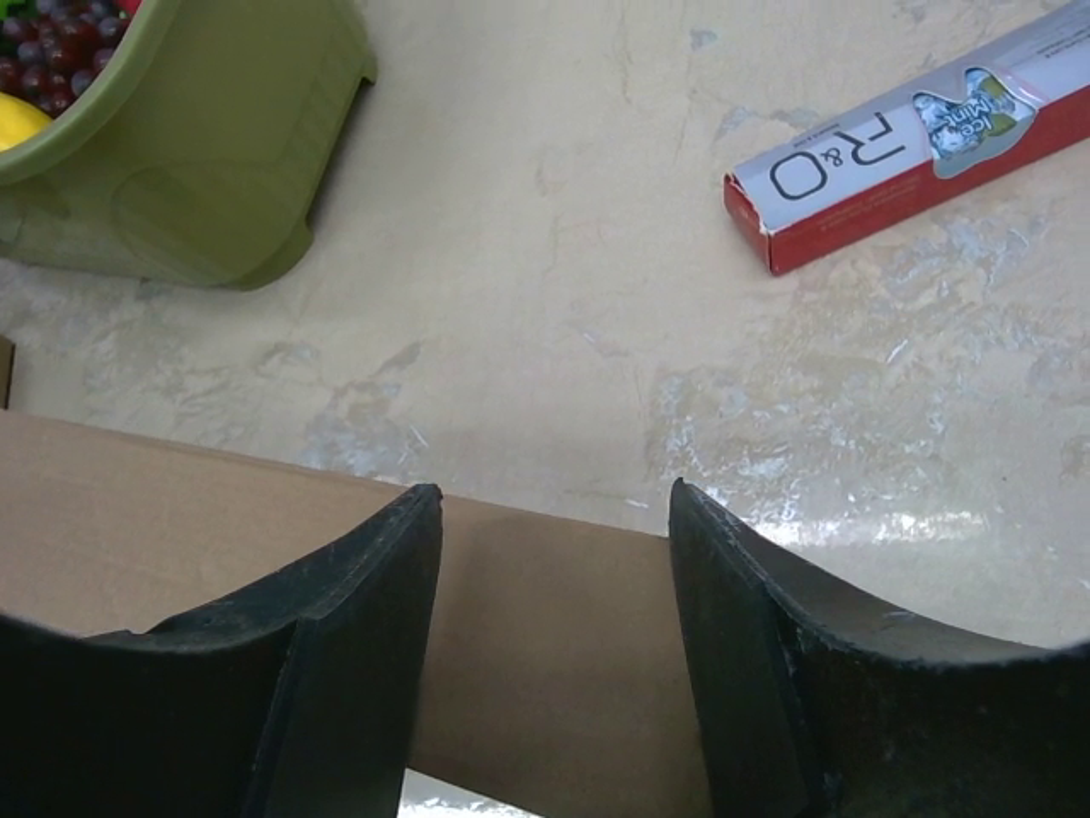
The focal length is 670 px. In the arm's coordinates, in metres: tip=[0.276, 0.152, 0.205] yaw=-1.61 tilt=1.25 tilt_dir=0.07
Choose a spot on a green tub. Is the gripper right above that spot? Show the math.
Green tub: at (179, 174)
Where the gripper would land: (565, 509)
Gap right in the picture: about -0.236 m
Gap up in the picture: about 0.212 m
Picture right, in the arm's axes = (cos(yaw), sin(yaw)) = (cos(-1.61), sin(-1.61)) = (-0.039, -0.999)
Picture up, in the arm's axes = (-sin(yaw), cos(yaw)) = (0.999, -0.039)
Move = gap right * picture right + gap up * picture up = -0.236 * (-0.039, -0.999) + 0.212 * (0.999, -0.039) = (0.221, 0.227) m
Target = tip + move = (0.276, 0.152) + (0.221, 0.227) = (0.497, 0.379) m
Distance to move = sqrt(0.221^2 + 0.227^2) = 0.317 m
Lined up (within 0.02 m)? 0.317 >= 0.02, so no
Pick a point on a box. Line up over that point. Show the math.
Box: at (1009, 103)
Where the gripper would land: (565, 509)
Gap right in the picture: about 0.175 m
Gap up in the picture: about 0.213 m
Picture right, in the arm's axes = (cos(yaw), sin(yaw)) = (cos(-1.61), sin(-1.61)) = (-0.039, -0.999)
Picture up, in the arm's axes = (-sin(yaw), cos(yaw)) = (0.999, -0.039)
Move = gap right * picture right + gap up * picture up = 0.175 * (-0.039, -0.999) + 0.213 * (0.999, -0.039) = (0.206, -0.183) m
Target = tip + move = (0.276, 0.152) + (0.206, -0.183) = (0.482, -0.031) m
Distance to move = sqrt(0.206^2 + (-0.183)^2) = 0.276 m
Lined up before moving (within 0.02 m)? 0.276 >= 0.02, so no
